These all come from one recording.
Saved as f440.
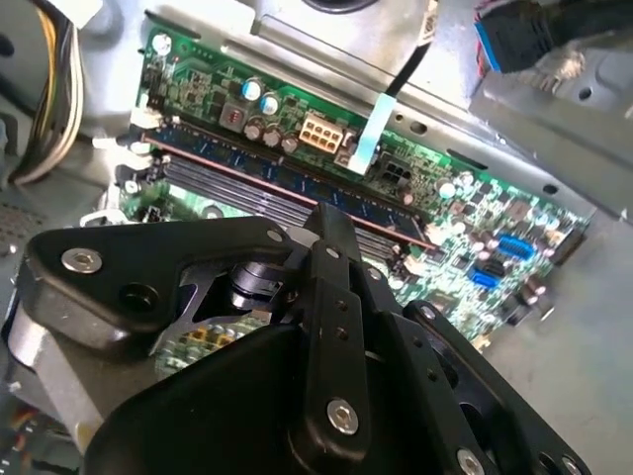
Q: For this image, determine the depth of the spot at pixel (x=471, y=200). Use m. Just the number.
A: 0.208
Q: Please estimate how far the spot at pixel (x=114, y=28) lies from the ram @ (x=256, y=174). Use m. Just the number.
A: 0.096
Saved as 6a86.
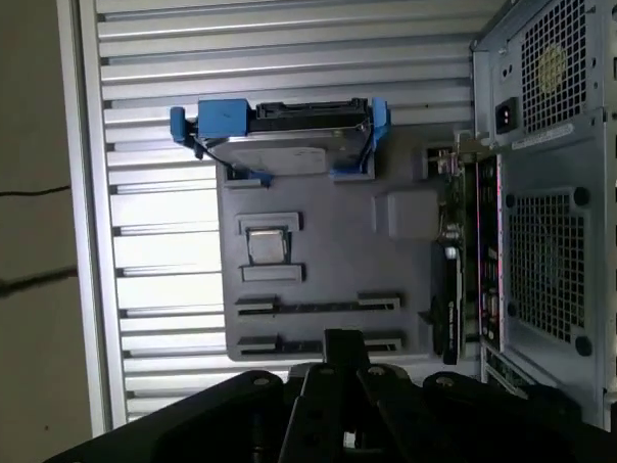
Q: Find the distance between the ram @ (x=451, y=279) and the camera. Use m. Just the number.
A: 0.292
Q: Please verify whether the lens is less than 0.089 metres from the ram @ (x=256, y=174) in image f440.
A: No
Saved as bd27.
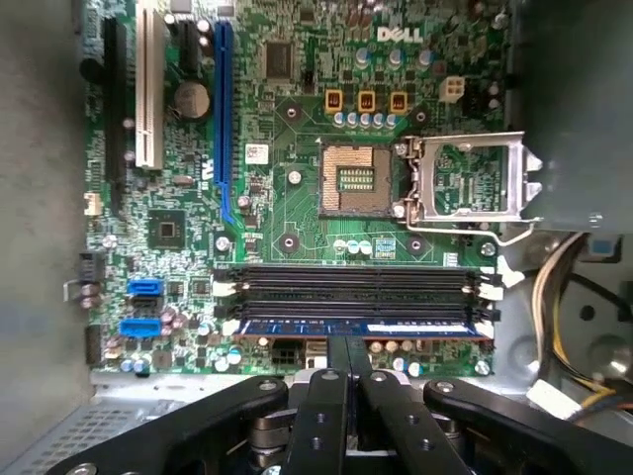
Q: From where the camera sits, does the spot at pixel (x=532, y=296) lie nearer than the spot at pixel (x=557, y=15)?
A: No
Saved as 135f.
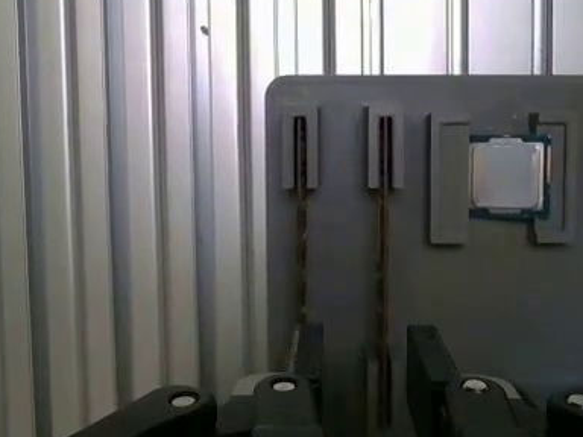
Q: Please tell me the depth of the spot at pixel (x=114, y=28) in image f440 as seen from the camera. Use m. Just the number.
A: 0.177
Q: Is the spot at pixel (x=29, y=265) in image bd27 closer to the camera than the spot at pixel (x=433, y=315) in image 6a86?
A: Yes
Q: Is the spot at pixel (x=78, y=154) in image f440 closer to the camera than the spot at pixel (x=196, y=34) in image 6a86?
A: Yes
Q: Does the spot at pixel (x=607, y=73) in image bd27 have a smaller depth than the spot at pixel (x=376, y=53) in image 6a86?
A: Yes
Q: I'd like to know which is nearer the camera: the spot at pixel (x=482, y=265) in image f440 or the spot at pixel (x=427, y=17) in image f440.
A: spot at pixel (x=427, y=17) in image f440
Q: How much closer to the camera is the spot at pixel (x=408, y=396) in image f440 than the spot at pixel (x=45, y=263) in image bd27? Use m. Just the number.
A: 0.123
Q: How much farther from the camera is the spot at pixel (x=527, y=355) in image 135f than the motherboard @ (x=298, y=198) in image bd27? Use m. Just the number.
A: 0.046
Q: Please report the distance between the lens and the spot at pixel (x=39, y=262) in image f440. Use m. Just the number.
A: 0.064
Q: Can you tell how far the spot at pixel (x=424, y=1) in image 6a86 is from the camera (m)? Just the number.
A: 0.360
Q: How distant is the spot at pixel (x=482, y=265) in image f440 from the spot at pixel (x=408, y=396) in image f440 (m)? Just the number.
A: 0.170
